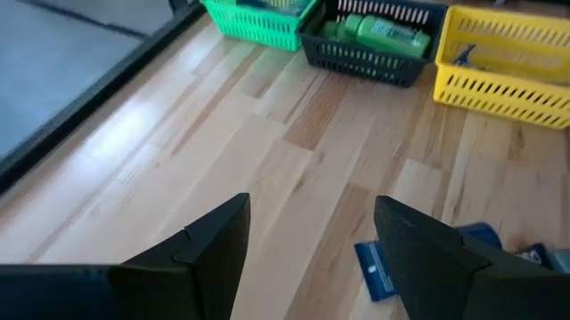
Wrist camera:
Which side of the gripper, from the camera's view, would a correct description put the green mini bottle at pixel (x=375, y=31) on, right or left? right
Would a small move of the gripper to the camera's left take it farther from the green cap at pixel (x=354, y=18)? yes
